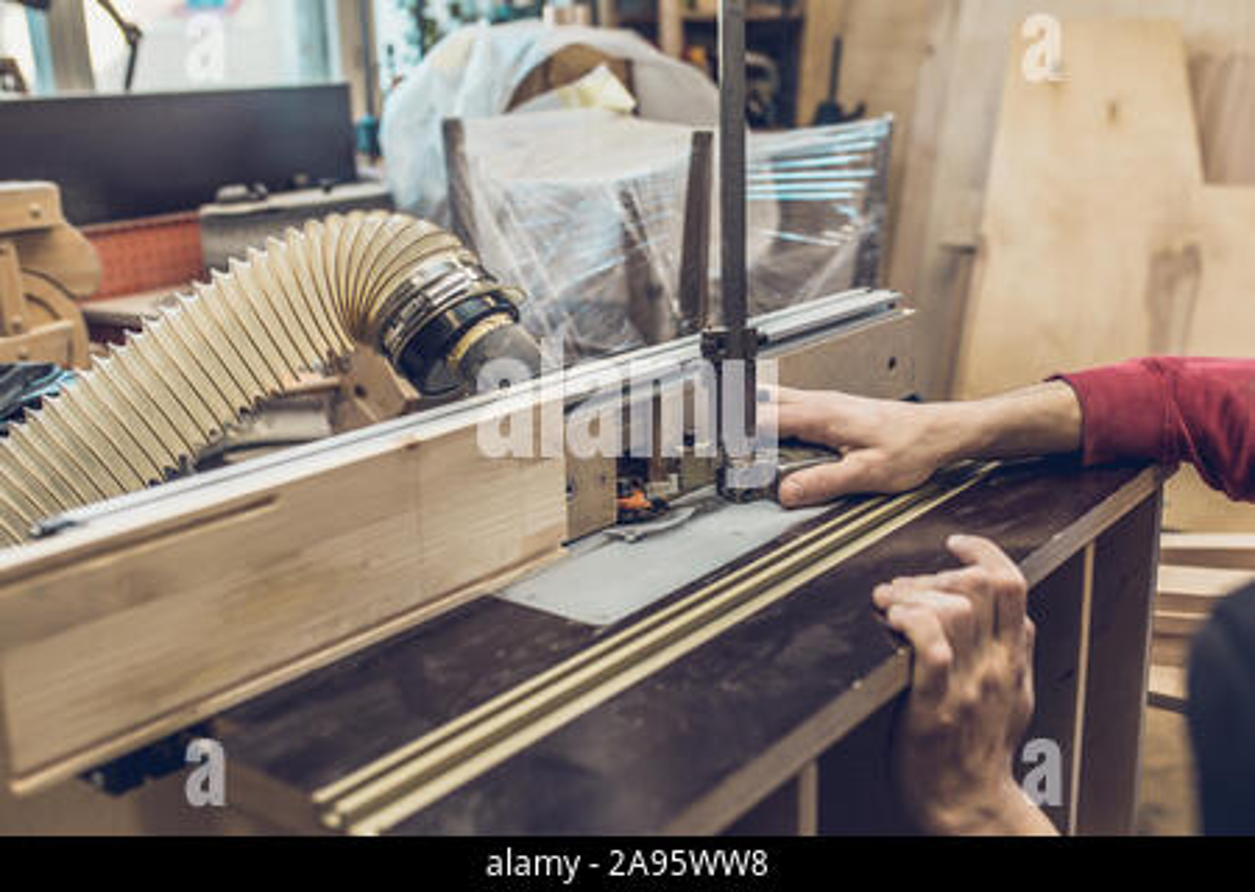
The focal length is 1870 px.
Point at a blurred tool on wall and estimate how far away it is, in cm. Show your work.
Position in the image: (835, 85)
Endpoints: (832, 124), (838, 37)
Span in the image = √((838 − 832)² + (124 − 37)²) = 87 px
True span ≈ 23.0 cm
Distance from the camera = focal length × true span ÷ span in the image = 1870 × 23.0 ÷ 87 = 494.4 cm
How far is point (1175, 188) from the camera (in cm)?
411.1
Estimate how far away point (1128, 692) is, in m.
2.51
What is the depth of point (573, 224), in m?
3.34
